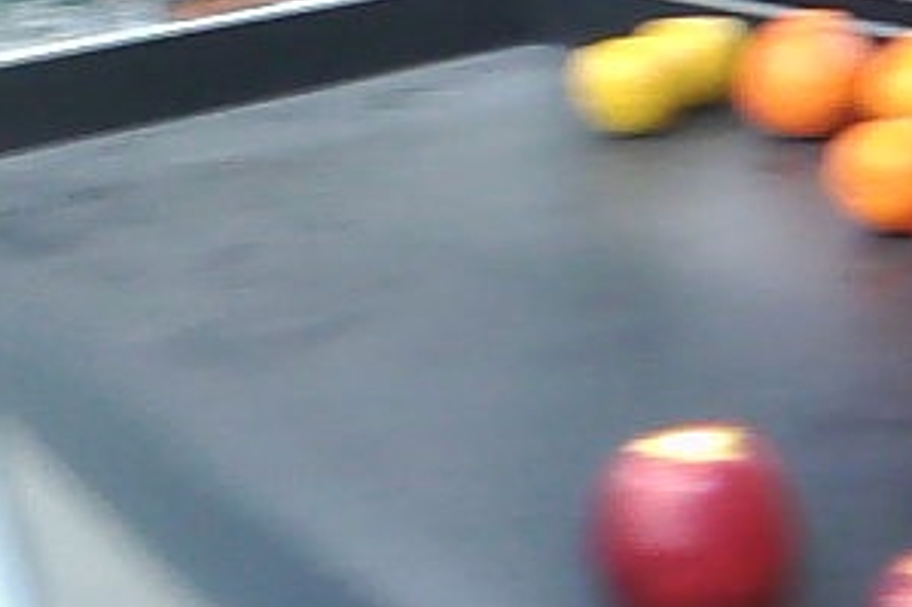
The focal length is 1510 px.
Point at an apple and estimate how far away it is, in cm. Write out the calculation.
Pixel: (693, 523)
Edge pixels: (590, 538), (797, 538)
Size in pixels = 797 − 590 = 207 px
Physical size ≈ 7.8 cm
Depth = focal length × physical size ÷ size in pixels = 1510 × 7.8 ÷ 207 = 56.9 cm
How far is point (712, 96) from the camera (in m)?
1.274
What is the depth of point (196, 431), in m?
0.632
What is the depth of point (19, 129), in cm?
127.2
